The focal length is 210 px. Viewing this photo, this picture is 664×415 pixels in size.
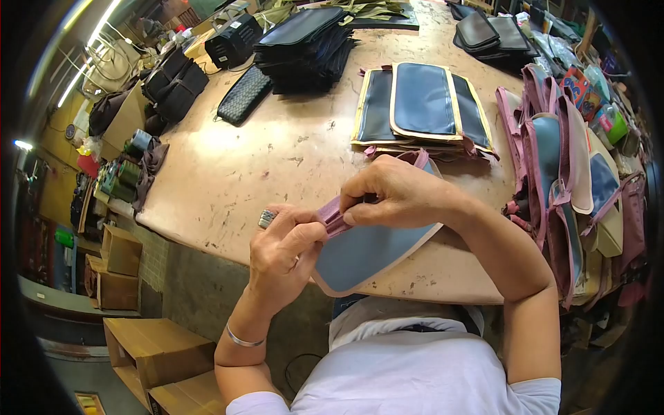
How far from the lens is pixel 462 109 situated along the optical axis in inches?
12.51

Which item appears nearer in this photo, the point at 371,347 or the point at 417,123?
the point at 371,347

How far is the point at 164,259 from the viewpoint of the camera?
1267mm

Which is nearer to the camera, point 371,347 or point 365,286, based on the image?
point 371,347

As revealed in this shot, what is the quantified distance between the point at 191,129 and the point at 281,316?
0.975m

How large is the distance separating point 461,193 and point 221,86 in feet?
2.389

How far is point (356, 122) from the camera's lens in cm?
37.5

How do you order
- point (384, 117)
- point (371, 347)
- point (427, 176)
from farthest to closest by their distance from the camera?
point (384, 117)
point (371, 347)
point (427, 176)

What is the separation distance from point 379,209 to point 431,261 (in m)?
0.186

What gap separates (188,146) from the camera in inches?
19.16

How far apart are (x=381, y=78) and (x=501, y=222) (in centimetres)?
38.3

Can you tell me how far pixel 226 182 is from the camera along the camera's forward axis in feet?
1.340

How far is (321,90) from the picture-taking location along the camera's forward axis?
0.409 m

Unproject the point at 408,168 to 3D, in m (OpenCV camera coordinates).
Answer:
(0.059, -0.034, 0.168)

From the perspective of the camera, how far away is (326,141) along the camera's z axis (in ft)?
1.281

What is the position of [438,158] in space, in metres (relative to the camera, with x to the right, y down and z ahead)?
(0.172, -0.088, 0.323)

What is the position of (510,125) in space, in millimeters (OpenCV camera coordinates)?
(337, -164, 282)

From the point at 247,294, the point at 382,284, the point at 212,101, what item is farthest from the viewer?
the point at 212,101

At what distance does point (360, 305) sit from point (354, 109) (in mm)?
399

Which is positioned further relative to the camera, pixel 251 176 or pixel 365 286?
pixel 251 176

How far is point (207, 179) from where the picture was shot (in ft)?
1.399

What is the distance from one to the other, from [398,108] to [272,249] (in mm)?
312

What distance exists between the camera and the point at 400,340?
0.758 ft
